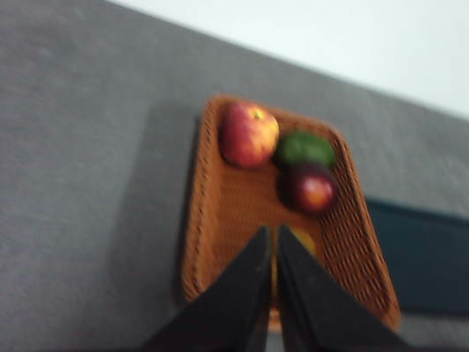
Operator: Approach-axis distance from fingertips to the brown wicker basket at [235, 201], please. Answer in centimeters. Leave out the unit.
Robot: 28.9
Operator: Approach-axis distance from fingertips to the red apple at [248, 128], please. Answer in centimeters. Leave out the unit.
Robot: 32.3
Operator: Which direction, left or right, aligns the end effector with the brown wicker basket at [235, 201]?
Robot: left
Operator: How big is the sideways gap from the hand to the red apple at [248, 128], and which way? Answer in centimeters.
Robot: left by 3.0
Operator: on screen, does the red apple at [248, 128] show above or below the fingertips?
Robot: above
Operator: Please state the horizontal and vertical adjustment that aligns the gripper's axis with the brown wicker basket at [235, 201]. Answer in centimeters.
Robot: left by 4.5, down by 14.9
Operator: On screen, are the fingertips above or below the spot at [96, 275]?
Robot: above
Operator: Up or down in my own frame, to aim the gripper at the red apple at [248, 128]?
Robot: down
